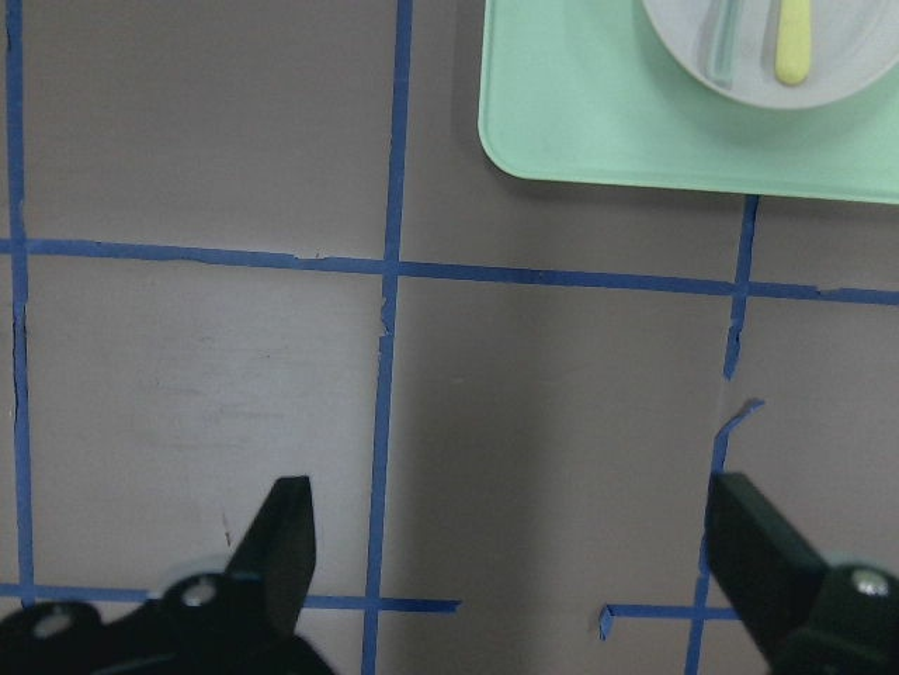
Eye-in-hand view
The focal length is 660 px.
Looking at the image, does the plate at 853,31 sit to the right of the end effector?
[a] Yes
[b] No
a
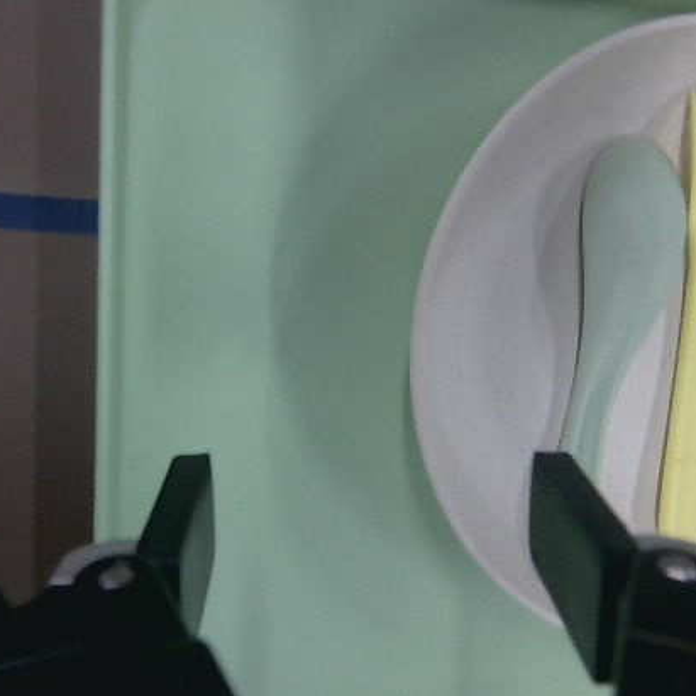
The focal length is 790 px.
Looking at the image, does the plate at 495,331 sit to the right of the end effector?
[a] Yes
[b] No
a
